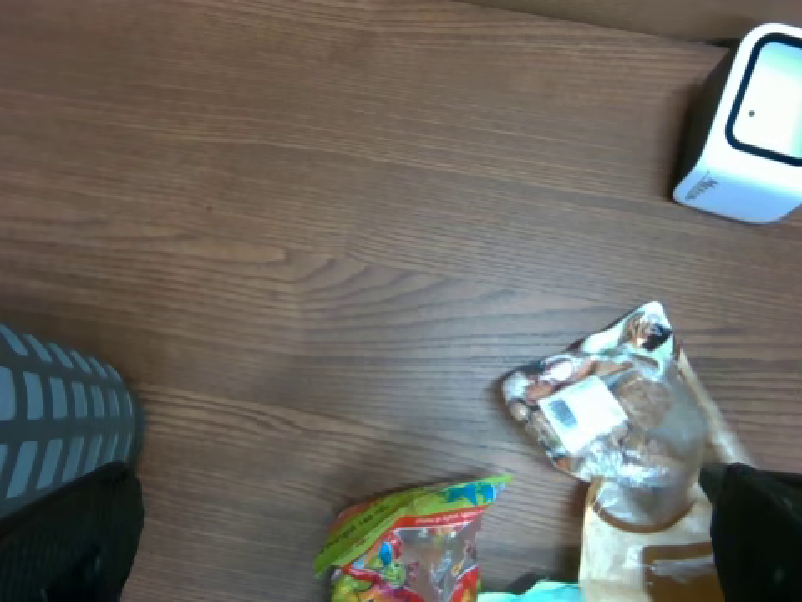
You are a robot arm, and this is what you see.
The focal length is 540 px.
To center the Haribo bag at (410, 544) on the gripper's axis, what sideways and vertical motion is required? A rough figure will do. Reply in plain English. The in-plane displacement from the gripper axis to the Haribo bag at (410, 544) amounts to 1 centimetre left and 23 centimetres down.
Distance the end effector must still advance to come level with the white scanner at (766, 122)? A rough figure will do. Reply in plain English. Counting only the direction the gripper points, the white scanner at (766, 122) is ahead of the jaw tips by 34 centimetres.
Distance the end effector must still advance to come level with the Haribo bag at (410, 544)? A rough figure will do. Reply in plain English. Counting only the direction the gripper points, the Haribo bag at (410, 544) is ahead of the jaw tips by 18 centimetres.
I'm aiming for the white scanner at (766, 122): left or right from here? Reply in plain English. To grasp the white scanner at (766, 122), the jaws have to slide right.
